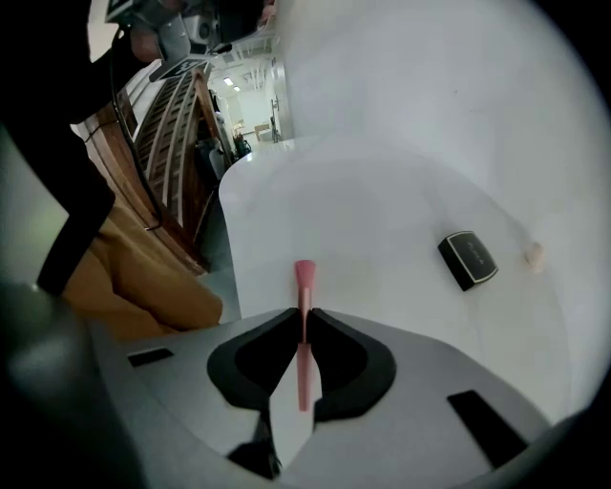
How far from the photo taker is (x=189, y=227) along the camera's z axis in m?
1.114

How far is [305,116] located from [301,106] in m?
0.188

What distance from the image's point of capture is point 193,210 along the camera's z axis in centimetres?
124.3

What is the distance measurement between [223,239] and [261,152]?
124.1cm

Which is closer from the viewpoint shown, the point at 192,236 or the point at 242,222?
the point at 242,222

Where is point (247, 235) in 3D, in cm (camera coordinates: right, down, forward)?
(-8.0, -0.6, 19.5)

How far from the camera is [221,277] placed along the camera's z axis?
1170mm

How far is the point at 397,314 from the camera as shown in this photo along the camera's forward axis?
12.7 centimetres

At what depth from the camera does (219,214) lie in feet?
5.488

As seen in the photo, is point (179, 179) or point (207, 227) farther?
point (207, 227)

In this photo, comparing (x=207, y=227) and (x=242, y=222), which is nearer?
(x=242, y=222)

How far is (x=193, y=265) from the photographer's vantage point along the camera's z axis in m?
1.050

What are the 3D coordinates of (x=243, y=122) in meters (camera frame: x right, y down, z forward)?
(-1.697, -3.247, 3.214)

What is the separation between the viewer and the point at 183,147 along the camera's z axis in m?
1.140

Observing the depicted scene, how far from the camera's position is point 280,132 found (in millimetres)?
2755

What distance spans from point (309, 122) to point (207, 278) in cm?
183.1

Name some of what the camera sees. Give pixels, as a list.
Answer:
- black square compact [467,260]
- slim pink makeup stick [305,279]

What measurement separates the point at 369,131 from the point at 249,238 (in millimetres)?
777
